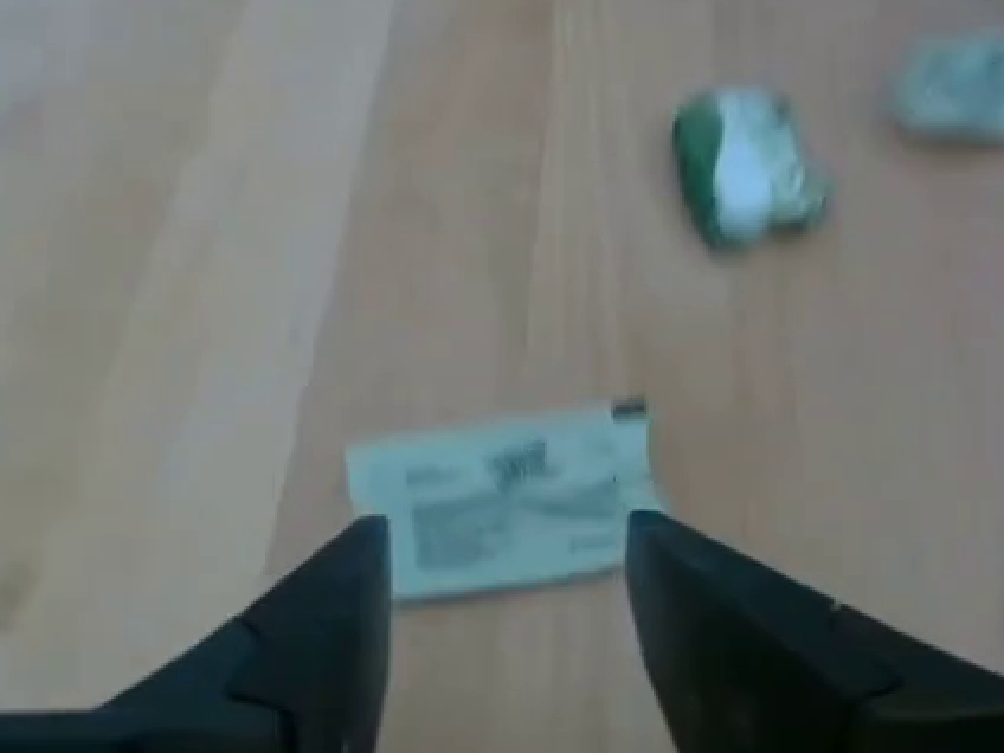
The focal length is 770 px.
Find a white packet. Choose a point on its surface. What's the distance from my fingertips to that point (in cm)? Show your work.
Where the fingertips would meet: pixel (503, 537), depth ≈ 11.0 cm
White packet: pixel (503, 500), depth ≈ 15.3 cm
Forward = object depth − fingertip depth = 15.3 − 11.0 = 4.3 cm
Right of the fingertips ≈ 0.4 cm
Down from the fingertips ≈ 0.0 cm
Straight-line distance = √(forward² + right² + down²) = √(4.3² + 0.4² + 0.0²) = 4.3 cm
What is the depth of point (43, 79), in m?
0.222
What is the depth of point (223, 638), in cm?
7.0
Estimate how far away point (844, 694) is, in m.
0.059
